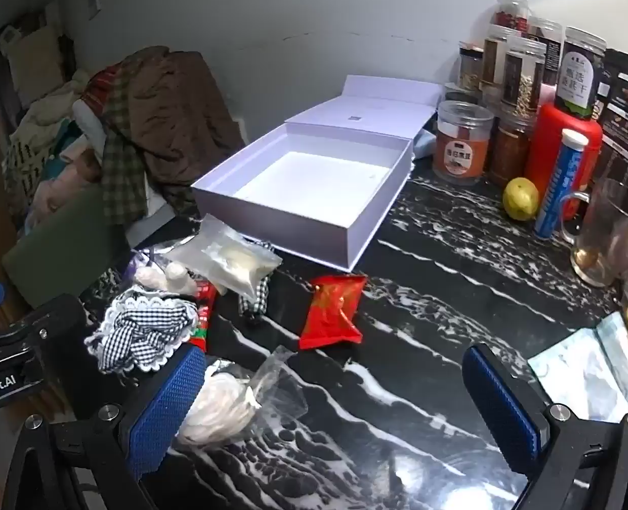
Does point (280,144) appear deeper in the image than point (181,370)?
1) Yes 2) No
Answer:
1)
Which sits further from the lens, point (234,43) or point (106,258)?
1) point (106,258) 2) point (234,43)
Answer:
1)
How far does the camera sit from point (108,390)?
1) 23.3 cm 2) 12.3 cm
Answer:
1)
Straight-line distance, point (106,258) to point (326,23)?
1) 208.3 cm 2) 425.4 cm 3) 868.4 cm 4) 102.1 cm
Answer:
4)
